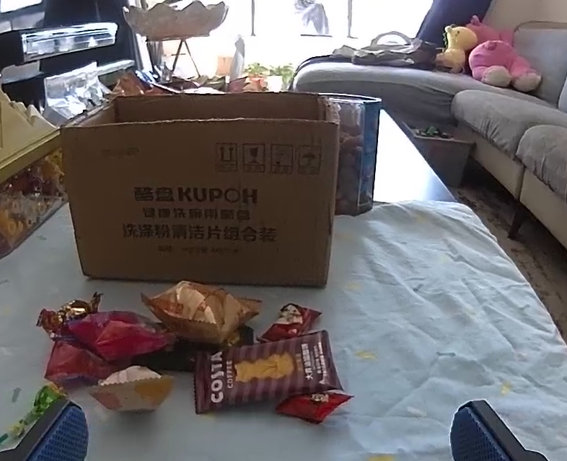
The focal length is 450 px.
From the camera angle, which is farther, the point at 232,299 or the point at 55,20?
the point at 55,20

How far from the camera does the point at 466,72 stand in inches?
93.94

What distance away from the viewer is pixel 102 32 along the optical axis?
89.82 inches

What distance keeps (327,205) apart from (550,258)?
1.26 metres

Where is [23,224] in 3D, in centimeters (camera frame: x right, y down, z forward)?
(-31.5, -1.4, 47.5)

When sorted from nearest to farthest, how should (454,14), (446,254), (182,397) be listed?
(182,397)
(446,254)
(454,14)

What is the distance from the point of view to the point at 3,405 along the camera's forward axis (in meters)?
0.25

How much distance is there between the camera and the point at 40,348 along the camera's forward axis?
0.31 metres

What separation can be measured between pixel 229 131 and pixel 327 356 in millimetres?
180

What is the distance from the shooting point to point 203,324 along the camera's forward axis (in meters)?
0.27

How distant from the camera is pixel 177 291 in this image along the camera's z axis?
29.9 cm

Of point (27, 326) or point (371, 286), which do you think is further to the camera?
point (371, 286)

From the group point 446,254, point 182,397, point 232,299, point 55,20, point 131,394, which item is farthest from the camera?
point 55,20

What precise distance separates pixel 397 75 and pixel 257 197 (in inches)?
72.13

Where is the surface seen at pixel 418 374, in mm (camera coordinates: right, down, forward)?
(98, 102, 298)

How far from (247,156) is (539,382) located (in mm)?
287

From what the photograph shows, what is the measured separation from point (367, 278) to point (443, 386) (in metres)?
0.15

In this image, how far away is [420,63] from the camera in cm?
224.4

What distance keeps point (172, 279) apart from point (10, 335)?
15.7 centimetres

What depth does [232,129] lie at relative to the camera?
1.093 feet

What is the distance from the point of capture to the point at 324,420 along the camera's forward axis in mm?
262

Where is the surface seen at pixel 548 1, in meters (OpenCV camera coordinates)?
(1.714, -1.529, 2.236)

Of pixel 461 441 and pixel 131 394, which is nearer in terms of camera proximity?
pixel 461 441
